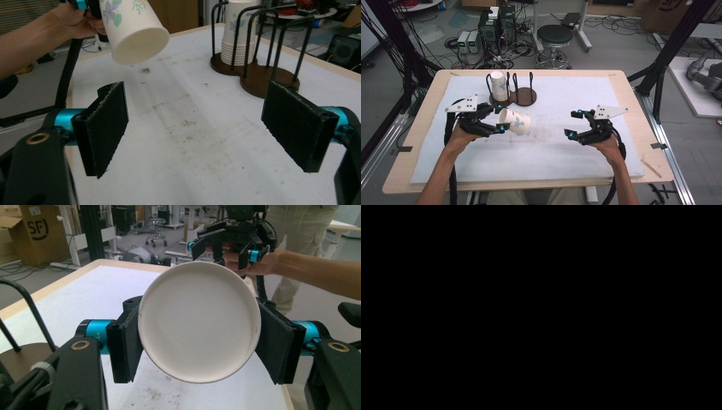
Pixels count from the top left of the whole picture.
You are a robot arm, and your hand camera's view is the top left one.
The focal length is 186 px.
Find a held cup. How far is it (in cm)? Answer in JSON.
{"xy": [135, 26], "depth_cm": 18.0}
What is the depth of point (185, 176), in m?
0.227
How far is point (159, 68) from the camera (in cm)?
44.9
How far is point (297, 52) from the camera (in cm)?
49.7
